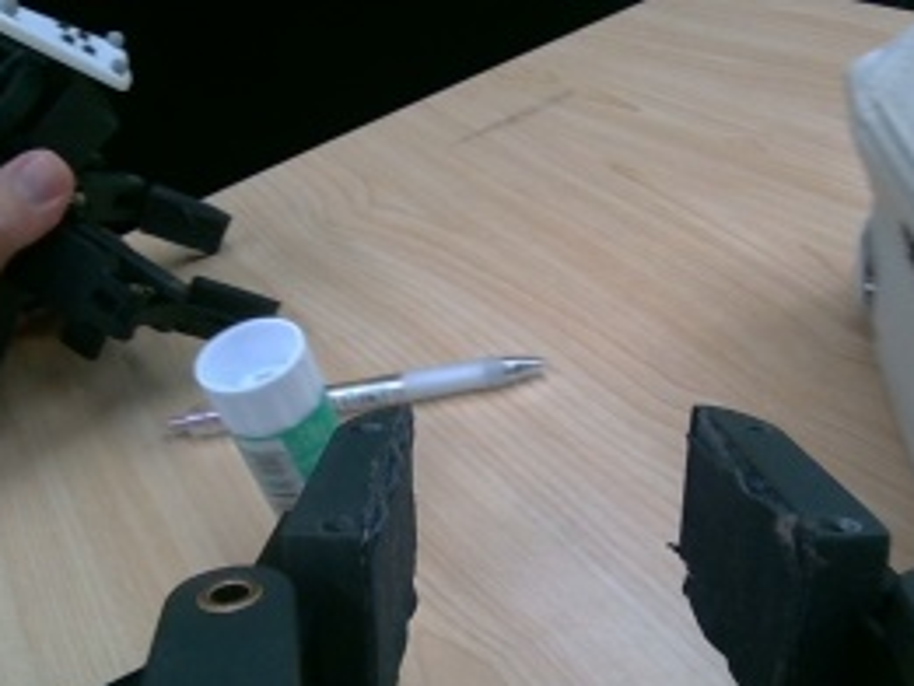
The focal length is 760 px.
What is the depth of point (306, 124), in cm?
76.8
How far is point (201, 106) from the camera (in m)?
0.71
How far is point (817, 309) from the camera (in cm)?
29.2
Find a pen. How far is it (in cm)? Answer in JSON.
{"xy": [478, 376], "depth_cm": 28.6}
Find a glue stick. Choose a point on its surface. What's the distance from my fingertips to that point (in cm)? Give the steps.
Where the fingertips would meet: pixel (548, 464), depth ≈ 11.2 cm
Glue stick: pixel (260, 379), depth ≈ 16.2 cm
Forward = object depth − fingertip depth = 16.2 − 11.2 = 5.0 cm
Right of the fingertips ≈ -5.7 cm
Down from the fingertips ≈ -1.5 cm
Total distance = √(forward² + right² + down²) = √(5.0² + (-5.7)² + (-1.5)²) = 7.7 cm
